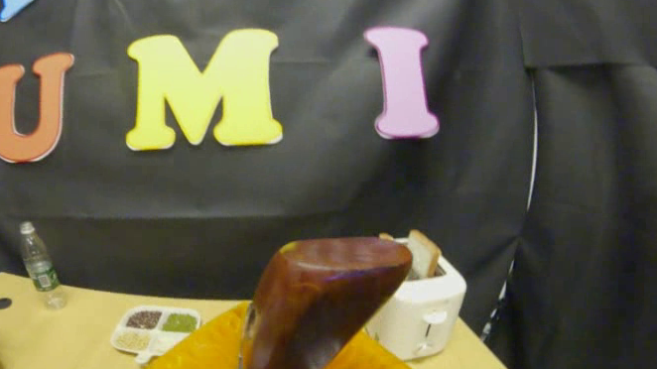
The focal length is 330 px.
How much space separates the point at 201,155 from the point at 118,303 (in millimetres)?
431

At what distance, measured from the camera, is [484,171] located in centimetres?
78.7

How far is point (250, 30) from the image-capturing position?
640 millimetres

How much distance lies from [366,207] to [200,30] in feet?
2.020

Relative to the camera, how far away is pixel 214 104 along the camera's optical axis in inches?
25.69

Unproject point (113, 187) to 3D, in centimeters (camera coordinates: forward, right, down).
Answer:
(60.7, -48.7, 1.1)

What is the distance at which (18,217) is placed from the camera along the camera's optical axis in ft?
1.722

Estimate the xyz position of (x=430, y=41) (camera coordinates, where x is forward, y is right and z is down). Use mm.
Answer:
(700, 272, -401)

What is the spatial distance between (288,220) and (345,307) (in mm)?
656

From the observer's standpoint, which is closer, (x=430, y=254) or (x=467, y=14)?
(x=430, y=254)

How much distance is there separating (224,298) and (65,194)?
496 millimetres

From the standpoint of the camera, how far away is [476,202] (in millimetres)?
801

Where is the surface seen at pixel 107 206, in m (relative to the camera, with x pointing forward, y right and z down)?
(0.607, -0.507, 0.062)

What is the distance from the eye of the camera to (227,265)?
69.6 centimetres

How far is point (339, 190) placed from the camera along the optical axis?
0.722 metres

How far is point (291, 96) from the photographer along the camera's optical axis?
68.3cm

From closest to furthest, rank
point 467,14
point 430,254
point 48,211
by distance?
point 430,254, point 48,211, point 467,14

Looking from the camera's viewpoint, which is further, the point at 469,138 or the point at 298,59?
the point at 469,138

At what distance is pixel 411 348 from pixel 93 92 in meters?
0.872

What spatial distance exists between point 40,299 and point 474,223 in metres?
1.138

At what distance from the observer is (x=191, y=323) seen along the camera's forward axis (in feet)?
1.662

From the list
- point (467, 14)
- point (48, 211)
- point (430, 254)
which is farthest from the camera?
point (467, 14)

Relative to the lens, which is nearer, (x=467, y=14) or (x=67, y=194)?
(x=67, y=194)
